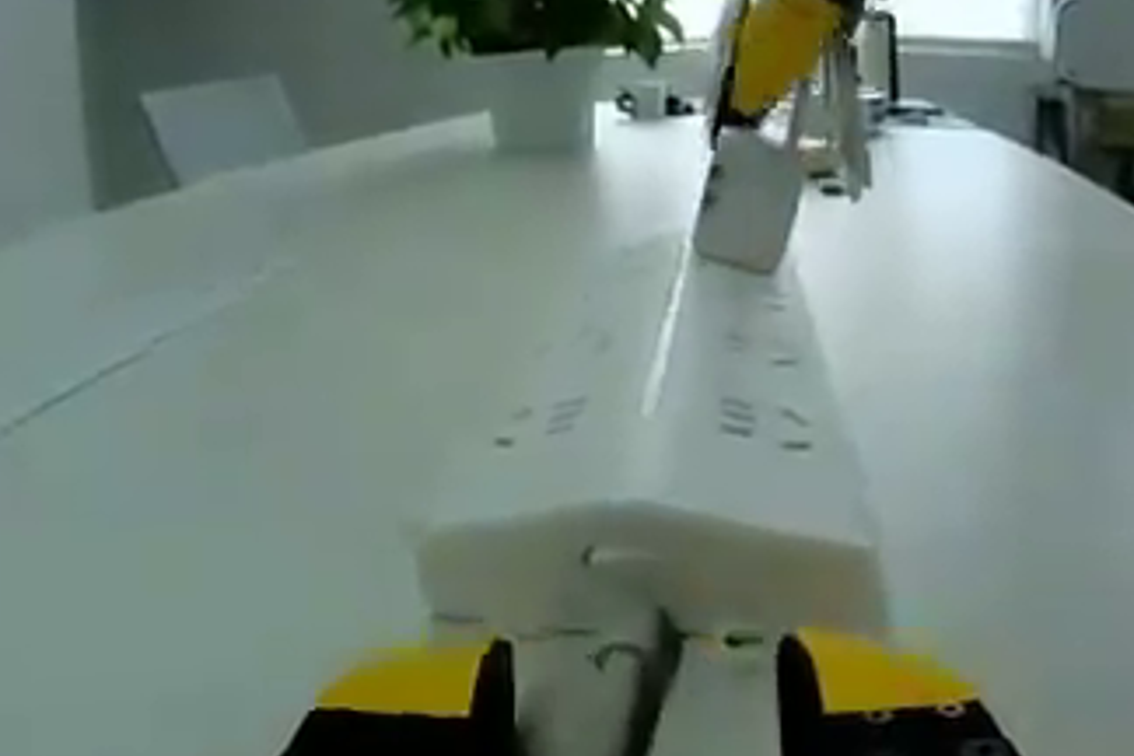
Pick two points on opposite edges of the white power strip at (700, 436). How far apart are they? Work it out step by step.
True size ≈ 8.5 cm
Edge pixels: (475, 434), (849, 438)
Size in the image = √((849 − 475)² + (438 − 434)²) = 374 px
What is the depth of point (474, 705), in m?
0.08
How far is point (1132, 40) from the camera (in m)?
2.03
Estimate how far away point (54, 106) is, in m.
2.14
